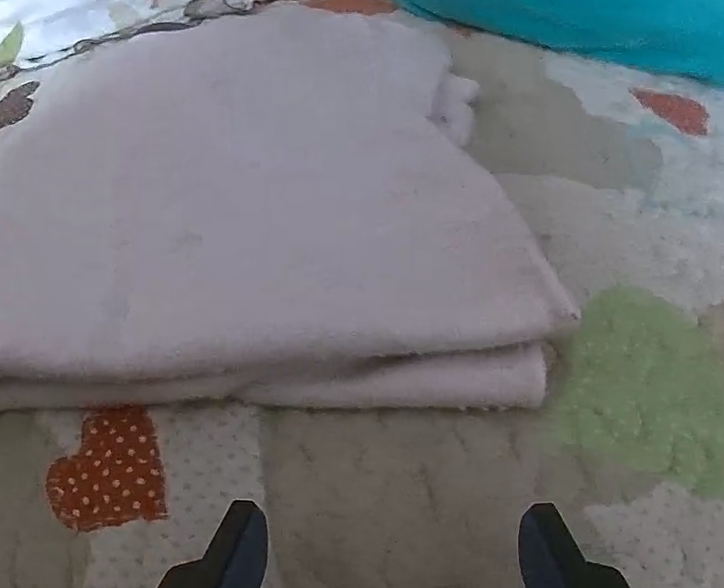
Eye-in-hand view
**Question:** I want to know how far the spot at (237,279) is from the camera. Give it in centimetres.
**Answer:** The distance from the camera to the spot at (237,279) is 16.1cm.

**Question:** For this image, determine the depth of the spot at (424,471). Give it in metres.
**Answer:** The camera sees the spot at (424,471) at a depth of 0.145m.

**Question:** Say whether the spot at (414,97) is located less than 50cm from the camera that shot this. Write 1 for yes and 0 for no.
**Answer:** 1

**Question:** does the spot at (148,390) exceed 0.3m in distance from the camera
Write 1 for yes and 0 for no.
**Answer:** 0

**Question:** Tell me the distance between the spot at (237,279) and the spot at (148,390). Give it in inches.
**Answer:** The direct distance between the spot at (237,279) and the spot at (148,390) works out to 1.7in.

